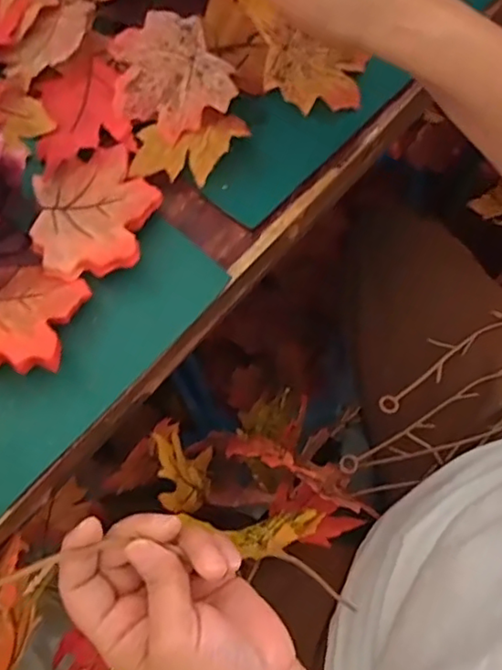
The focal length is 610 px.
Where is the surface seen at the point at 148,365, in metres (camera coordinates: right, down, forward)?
(-0.066, 0.021, 0.393)

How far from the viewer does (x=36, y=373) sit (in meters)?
0.375

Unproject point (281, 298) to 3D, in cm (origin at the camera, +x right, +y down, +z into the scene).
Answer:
(4.6, -5.2, 93.8)

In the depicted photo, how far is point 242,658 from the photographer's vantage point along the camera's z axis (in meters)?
0.278

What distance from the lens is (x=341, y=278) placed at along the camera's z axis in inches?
36.54

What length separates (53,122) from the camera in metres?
0.428

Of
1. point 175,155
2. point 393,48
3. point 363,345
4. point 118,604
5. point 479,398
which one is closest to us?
point 118,604

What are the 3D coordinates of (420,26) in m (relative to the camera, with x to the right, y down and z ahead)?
(0.088, -0.159, 0.333)

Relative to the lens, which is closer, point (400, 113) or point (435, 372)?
point (400, 113)

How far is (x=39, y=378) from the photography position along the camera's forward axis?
374mm

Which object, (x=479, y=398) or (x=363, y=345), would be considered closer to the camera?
(x=479, y=398)

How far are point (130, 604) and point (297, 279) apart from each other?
2.226 feet

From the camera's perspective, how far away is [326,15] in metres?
0.339

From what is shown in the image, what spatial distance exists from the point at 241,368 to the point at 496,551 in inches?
22.10

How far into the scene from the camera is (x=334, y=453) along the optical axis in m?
0.636

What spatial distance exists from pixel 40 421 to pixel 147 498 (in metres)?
0.291

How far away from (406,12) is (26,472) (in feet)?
1.081

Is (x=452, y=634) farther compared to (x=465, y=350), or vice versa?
(x=465, y=350)

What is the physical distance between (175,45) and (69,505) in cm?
41.3

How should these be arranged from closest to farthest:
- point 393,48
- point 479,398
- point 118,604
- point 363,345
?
point 118,604 < point 393,48 < point 479,398 < point 363,345

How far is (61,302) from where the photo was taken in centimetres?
37.7

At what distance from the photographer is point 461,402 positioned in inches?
21.69

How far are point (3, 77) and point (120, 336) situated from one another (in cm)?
21.1
